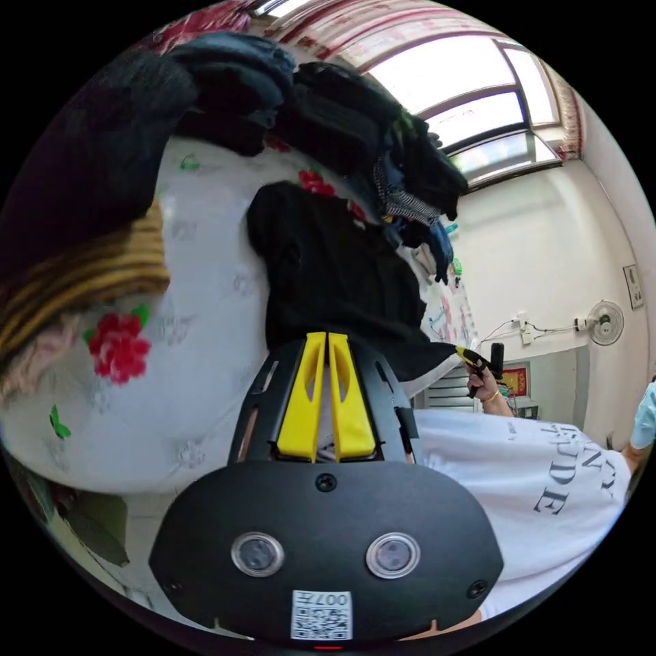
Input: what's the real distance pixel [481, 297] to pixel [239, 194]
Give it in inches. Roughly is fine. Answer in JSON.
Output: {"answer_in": 100}
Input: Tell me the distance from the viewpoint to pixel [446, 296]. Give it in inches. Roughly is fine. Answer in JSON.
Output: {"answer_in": 53}
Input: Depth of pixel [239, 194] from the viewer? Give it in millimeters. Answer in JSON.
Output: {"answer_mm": 311}
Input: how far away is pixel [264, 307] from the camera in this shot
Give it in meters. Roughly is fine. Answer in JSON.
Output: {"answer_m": 0.32}
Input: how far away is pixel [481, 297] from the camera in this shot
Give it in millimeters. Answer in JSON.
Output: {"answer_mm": 1869}
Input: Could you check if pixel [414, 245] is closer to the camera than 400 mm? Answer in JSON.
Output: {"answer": false}
